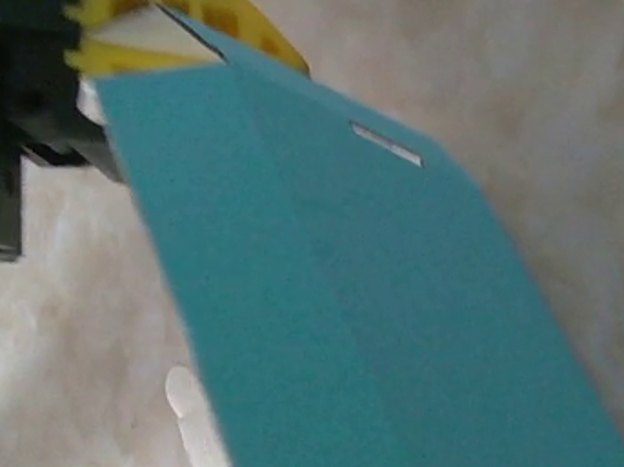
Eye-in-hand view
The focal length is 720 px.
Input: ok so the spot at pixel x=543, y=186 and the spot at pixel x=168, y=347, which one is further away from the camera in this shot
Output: spot at pixel x=168, y=347
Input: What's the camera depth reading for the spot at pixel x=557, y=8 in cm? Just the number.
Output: 26.4
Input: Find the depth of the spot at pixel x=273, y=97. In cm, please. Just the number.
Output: 16.2
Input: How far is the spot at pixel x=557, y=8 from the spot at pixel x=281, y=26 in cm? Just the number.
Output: 14.5
